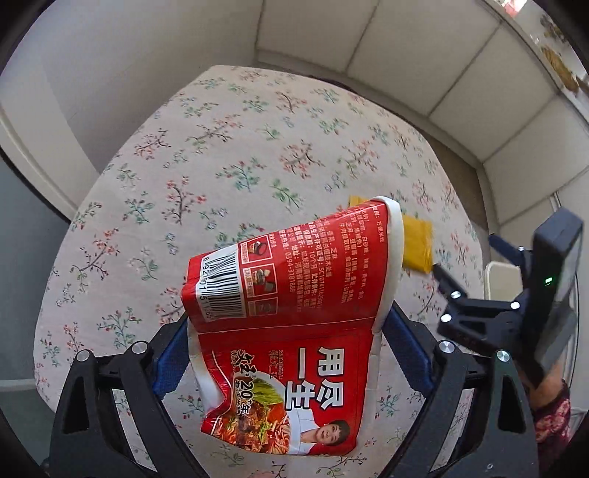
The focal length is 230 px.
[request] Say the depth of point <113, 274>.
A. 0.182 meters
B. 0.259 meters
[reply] A
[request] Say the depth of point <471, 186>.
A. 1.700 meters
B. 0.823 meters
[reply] B
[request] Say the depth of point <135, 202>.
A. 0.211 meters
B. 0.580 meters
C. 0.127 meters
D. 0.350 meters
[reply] A
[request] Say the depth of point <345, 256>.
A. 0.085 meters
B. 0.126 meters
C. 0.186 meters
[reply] A
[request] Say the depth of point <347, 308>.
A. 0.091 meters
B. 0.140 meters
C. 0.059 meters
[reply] A
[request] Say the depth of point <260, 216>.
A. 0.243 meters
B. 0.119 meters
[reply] A
